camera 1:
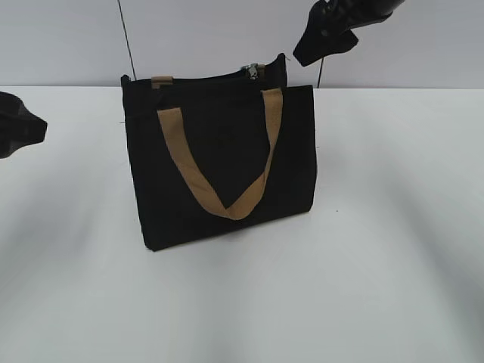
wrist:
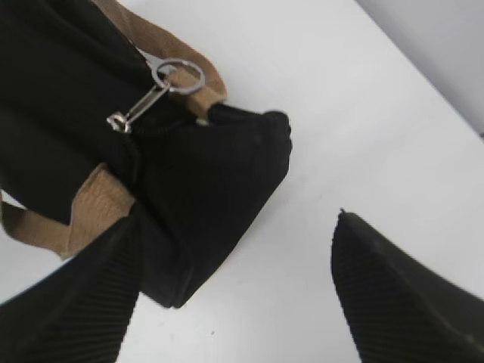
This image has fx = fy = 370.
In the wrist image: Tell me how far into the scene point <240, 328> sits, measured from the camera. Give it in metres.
0.324
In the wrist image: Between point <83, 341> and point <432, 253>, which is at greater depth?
point <432, 253>
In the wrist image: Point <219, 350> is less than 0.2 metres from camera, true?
No.
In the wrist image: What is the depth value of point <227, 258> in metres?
0.335
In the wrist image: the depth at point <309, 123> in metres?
0.365
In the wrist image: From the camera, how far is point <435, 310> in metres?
0.069
